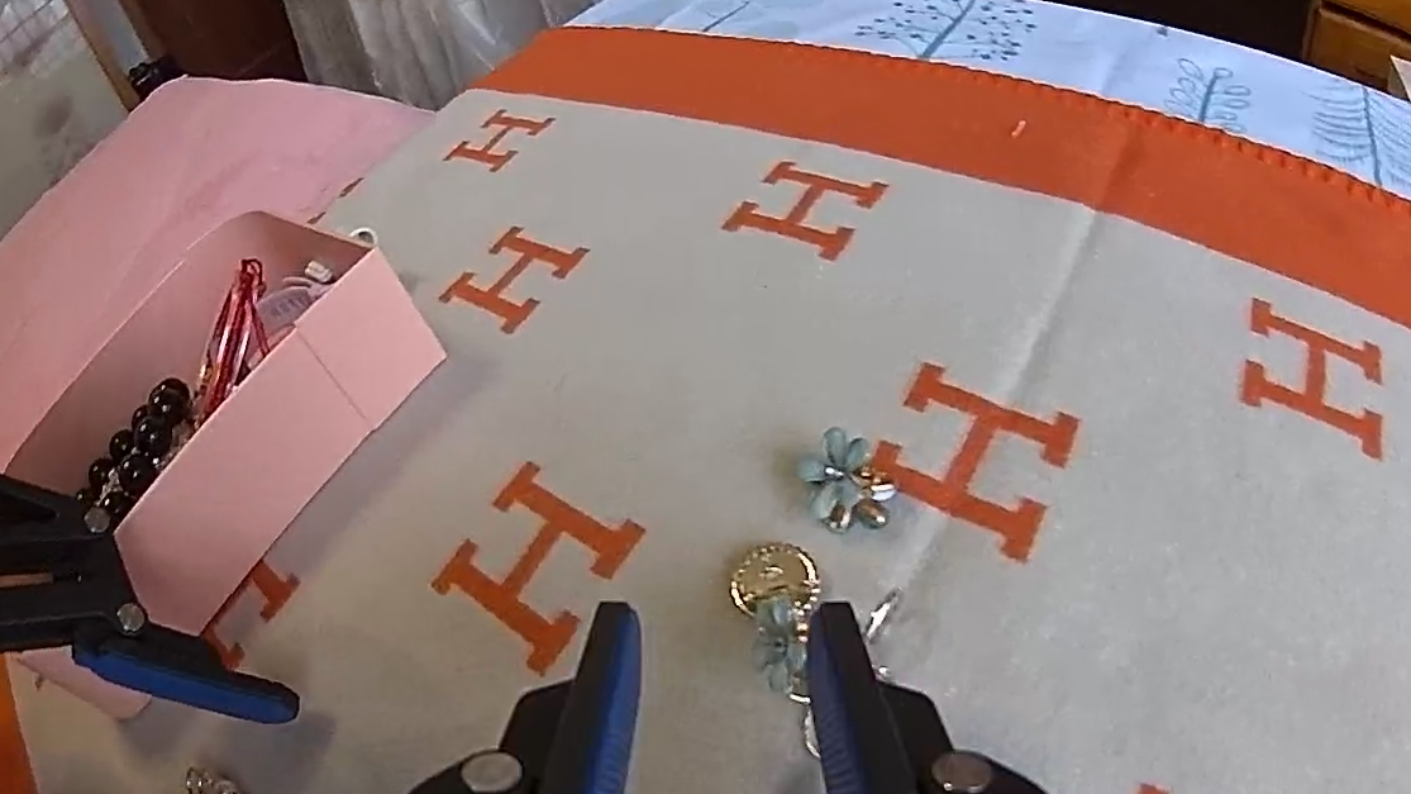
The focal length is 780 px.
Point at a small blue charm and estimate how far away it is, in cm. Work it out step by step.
Location: (848, 490)
Edges: (822, 444), (866, 525)
Size in pixels = sqrt((866 - 822)^2 + (525 - 444)^2) = 92 px
Actual size: about 2.2 cm
Depth = focal length * actual size / size in pixels = 780 * 2.2 / 92 = 18.7 cm
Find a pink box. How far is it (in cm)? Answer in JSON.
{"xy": [356, 353], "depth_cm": 22.1}
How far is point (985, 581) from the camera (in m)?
0.16
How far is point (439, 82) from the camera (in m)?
1.50
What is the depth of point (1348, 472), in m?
0.15
